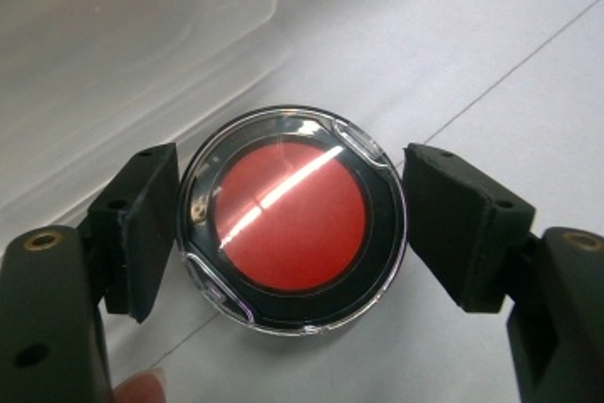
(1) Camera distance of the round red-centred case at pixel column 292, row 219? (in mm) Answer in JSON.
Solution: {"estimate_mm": 88}
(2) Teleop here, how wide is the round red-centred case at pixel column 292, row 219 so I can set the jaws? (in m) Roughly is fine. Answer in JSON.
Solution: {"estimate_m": 0.05}
